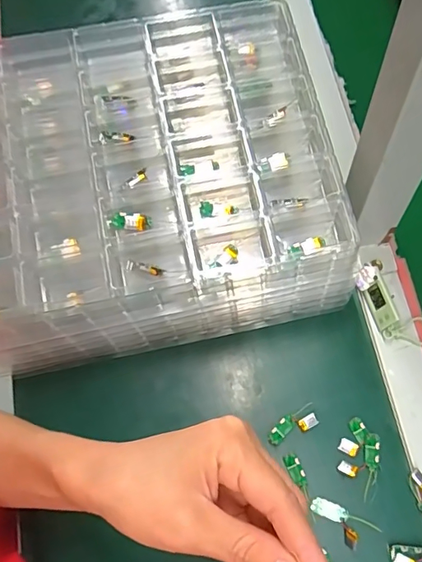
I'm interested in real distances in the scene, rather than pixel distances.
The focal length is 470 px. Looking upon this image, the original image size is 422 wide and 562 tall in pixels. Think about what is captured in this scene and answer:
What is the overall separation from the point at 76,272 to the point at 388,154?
0.239m

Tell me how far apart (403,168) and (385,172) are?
13mm

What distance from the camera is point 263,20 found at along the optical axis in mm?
424

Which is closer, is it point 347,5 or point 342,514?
point 342,514

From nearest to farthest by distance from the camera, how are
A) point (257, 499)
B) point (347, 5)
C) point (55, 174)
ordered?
point (257, 499) < point (55, 174) < point (347, 5)

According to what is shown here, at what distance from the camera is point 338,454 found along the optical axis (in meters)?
0.345

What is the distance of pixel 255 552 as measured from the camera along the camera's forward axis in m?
0.190

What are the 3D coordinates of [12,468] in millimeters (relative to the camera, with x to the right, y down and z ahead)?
(-113, 111, 277)

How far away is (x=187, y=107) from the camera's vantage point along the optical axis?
401 millimetres

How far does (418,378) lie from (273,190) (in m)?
0.196

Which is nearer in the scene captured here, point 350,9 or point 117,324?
point 117,324

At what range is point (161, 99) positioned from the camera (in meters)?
0.387

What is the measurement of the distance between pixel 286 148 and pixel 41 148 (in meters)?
0.194

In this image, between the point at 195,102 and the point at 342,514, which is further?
the point at 195,102

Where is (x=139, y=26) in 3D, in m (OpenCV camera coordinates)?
(-0.053, -0.199, 0.421)

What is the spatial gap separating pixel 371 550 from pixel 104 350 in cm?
25.7

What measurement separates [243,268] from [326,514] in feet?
0.639

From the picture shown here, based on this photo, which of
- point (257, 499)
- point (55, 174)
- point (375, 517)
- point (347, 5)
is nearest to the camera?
point (257, 499)

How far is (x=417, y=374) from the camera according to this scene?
373 millimetres

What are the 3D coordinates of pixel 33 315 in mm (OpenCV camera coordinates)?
(-116, 26, 332)

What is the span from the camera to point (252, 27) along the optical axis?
1.407 feet

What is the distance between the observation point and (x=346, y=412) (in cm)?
36.0

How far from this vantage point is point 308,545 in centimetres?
18.4
